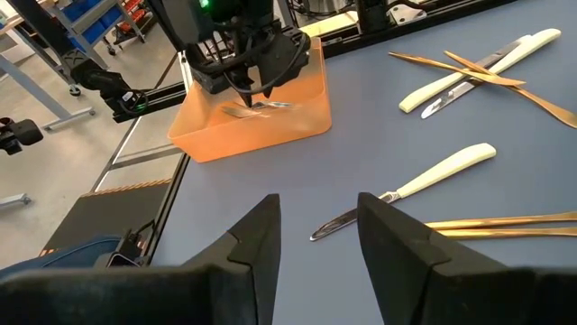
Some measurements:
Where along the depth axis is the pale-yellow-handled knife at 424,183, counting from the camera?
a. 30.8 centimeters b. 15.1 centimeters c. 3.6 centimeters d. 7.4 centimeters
a

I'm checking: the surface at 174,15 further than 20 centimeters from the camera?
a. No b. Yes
b

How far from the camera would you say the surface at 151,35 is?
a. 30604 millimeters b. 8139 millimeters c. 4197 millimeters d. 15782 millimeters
c

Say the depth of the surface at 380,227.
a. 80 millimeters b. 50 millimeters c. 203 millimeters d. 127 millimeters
a

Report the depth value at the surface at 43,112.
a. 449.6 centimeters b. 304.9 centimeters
b

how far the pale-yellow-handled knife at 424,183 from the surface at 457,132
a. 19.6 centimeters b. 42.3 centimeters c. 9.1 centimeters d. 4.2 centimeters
c

